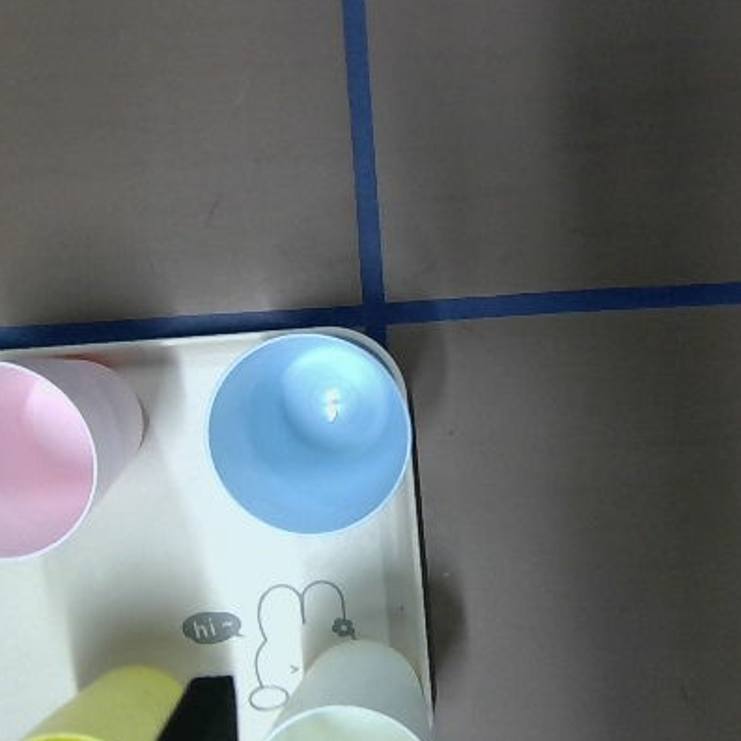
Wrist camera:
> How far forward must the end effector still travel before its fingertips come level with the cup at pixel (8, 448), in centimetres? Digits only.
21.8
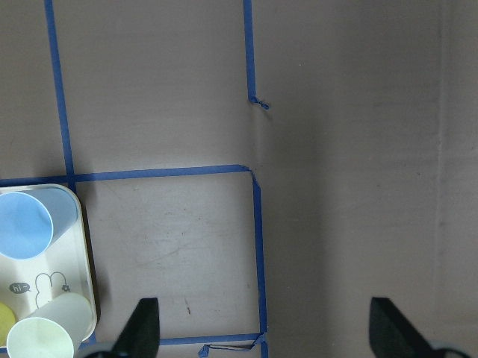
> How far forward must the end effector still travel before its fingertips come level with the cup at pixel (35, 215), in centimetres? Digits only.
28.4
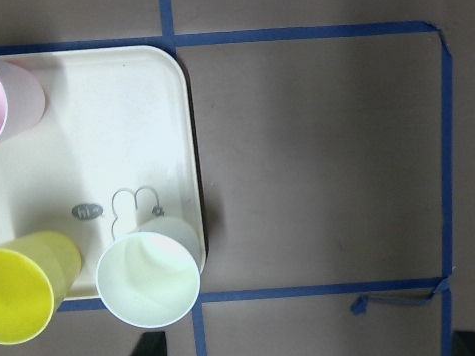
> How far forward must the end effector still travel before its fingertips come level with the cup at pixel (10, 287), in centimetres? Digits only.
22.2
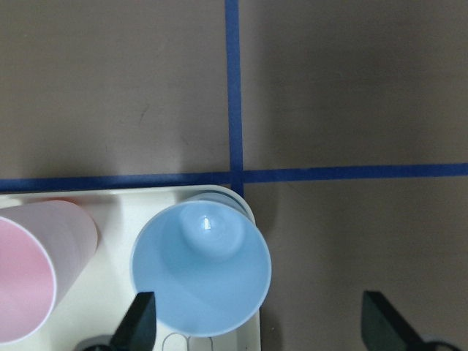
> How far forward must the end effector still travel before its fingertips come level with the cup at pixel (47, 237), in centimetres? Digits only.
3.4
